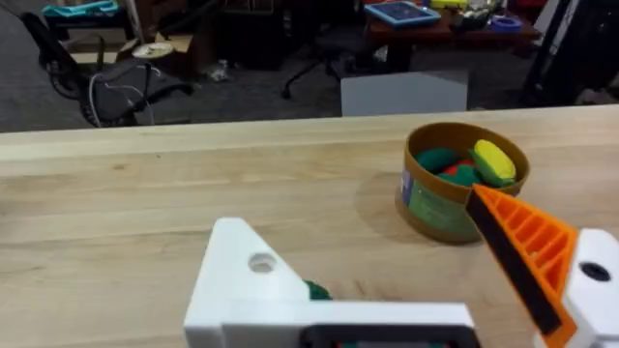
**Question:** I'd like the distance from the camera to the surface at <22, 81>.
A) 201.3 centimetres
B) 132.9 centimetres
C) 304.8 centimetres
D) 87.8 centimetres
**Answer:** C

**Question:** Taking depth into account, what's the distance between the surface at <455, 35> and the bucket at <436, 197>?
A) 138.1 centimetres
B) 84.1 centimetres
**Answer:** A

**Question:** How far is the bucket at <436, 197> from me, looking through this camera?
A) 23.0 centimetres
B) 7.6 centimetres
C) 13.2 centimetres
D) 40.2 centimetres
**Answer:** D

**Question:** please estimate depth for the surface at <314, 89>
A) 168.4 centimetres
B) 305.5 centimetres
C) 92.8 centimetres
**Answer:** B

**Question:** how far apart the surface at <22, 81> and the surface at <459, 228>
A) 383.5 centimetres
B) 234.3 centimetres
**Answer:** A

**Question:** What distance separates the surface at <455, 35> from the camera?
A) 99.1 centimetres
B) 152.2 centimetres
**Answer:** B

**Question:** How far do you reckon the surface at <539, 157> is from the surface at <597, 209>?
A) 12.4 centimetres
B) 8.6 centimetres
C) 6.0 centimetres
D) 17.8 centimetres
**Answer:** A

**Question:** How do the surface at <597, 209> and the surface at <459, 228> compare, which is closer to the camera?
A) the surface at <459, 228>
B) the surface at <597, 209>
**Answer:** A

